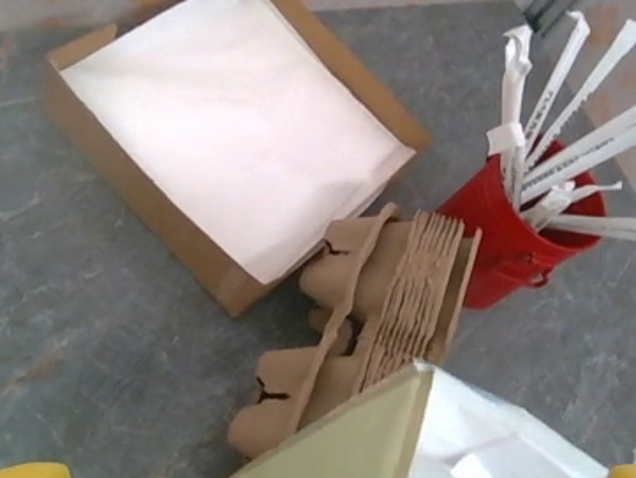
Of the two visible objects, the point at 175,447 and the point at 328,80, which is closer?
the point at 175,447

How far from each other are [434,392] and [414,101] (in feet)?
1.591

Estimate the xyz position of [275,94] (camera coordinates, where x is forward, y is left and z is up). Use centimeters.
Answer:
(53.9, 3.3, 11.2)

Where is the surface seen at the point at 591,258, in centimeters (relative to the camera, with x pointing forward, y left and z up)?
(64.4, -25.6, -1.8)

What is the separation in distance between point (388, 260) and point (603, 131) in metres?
0.195

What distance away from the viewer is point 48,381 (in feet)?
1.347

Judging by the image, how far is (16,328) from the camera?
16.43 inches

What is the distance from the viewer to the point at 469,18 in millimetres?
742

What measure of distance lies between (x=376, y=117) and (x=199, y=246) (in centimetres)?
20.6

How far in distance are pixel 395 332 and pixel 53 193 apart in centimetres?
24.5

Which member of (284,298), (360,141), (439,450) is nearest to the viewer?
(439,450)

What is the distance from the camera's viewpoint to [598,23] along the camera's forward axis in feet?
2.559

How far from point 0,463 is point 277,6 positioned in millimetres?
399

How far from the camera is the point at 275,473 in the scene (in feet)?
0.909

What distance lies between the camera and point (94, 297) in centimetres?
44.5

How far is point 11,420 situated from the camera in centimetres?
39.4

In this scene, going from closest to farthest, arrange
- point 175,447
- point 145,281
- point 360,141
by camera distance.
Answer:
1. point 175,447
2. point 145,281
3. point 360,141

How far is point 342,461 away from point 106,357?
25.6cm

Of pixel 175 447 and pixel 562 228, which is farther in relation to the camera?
pixel 562 228

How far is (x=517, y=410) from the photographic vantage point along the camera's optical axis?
0.206 meters

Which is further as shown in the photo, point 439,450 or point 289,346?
point 289,346

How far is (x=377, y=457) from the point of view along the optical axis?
0.194 m

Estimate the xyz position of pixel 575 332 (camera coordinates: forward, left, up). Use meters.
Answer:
(0.594, -0.222, -0.081)
